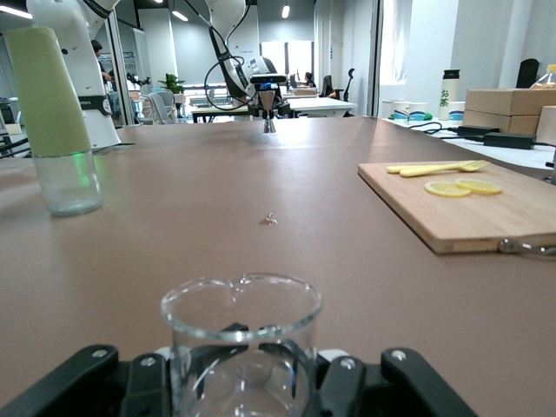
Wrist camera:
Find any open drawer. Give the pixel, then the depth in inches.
I don't see the open drawer anywhere in the frame.
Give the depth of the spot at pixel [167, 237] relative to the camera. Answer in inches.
15.3 inches.
